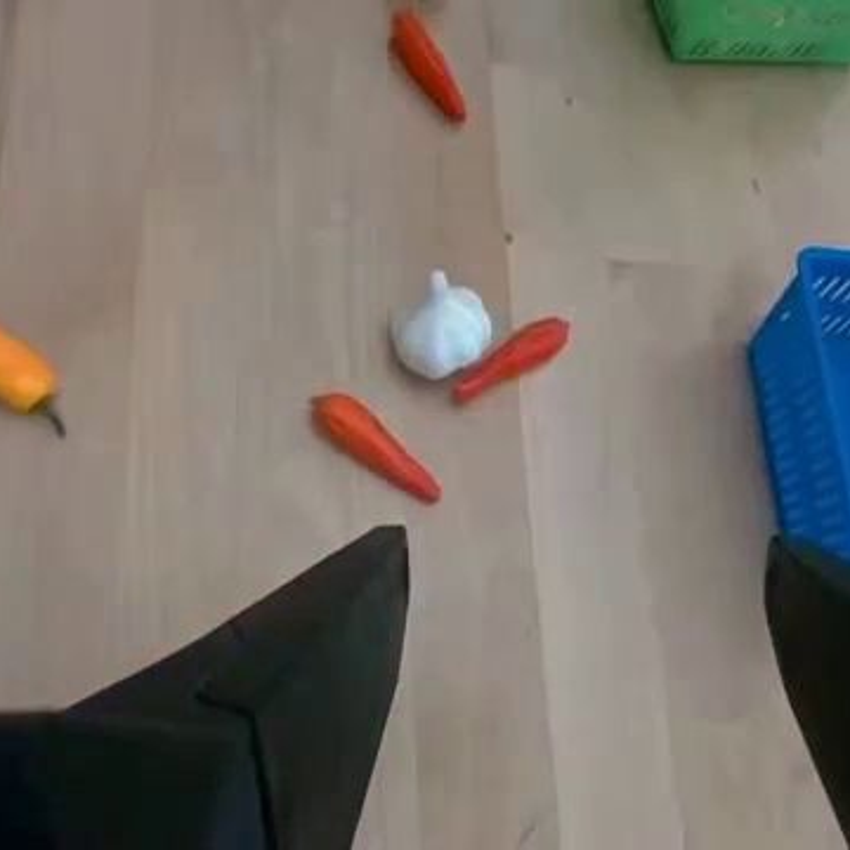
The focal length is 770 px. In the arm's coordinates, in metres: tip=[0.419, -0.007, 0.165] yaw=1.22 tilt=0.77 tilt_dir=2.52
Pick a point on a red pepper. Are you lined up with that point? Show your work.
Red pepper: at (537, 341)
Spot straight below the gripper: (423, 657)
Offset right in the image ≈ 0.037 m
Offset up in the image ≈ 0.120 m
Image right, in the arm's axes = (cos(yaw), sin(yaw)) = (cos(1.22), sin(1.22)) = (0.344, 0.939)
Image up, in the arm's axes = (-sin(yaw), cos(yaw)) = (-0.939, 0.344)
Move = offset right × image right + offset up × image up = 0.037 × (0.344, 0.939) + 0.120 × (-0.939, 0.344) = (-0.100, 0.076) m
Target = tip + move = (0.419, -0.007) + (-0.100, 0.076) = (0.319, 0.069) m
Distance to move = √((-0.100)² + 0.076²) = 0.126 m
Lined up (within 0.02 m)? 0.126 ≥ 0.02, so no
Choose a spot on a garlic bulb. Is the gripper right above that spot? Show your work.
Garlic bulb: at (442, 331)
Spot straight below the gripper: (423, 657)
Offset right in the image ≈ -0.003 m
Offset up in the image ≈ 0.110 m
Image right, in the arm's axes = (cos(yaw), sin(yaw)) = (cos(1.22), sin(1.22)) = (0.344, 0.939)
Image up, in the arm's axes = (-sin(yaw), cos(yaw)) = (-0.939, 0.344)
Move = offset right × image right + offset up × image up = -0.003 × (0.344, 0.939) + 0.110 × (-0.939, 0.344) = (-0.104, 0.035) m
Target = tip + move = (0.419, -0.007) + (-0.104, 0.035) = (0.315, 0.028) m
Distance to move = √((-0.104)² + 0.035²) = 0.110 m
Lined up (within 0.02 m)? 0.110 ≥ 0.02, so no
